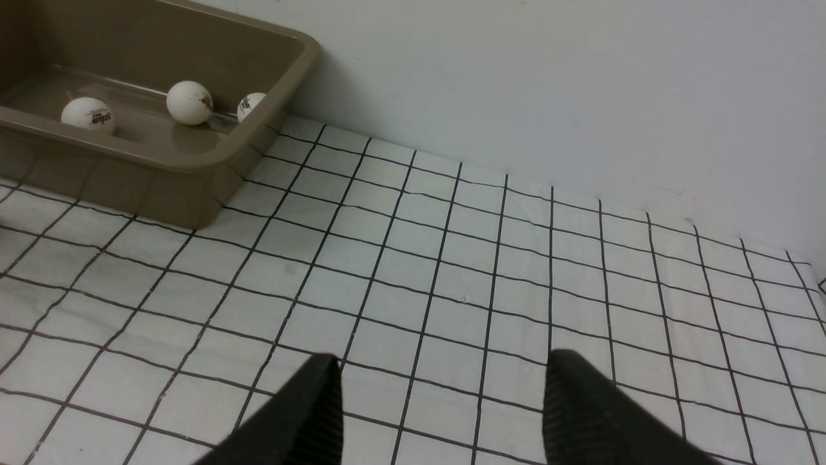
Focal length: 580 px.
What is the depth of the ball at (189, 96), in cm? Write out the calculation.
True size ≈ 3.9 cm
Edges: (189, 81), (189, 124)
Apparent size = 124 − 81 = 43 px
Distance = focal length × true size / apparent size = 580 × 3.9 / 43 = 52.6 cm
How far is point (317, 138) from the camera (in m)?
0.576
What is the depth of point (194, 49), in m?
0.545
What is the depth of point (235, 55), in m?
0.544
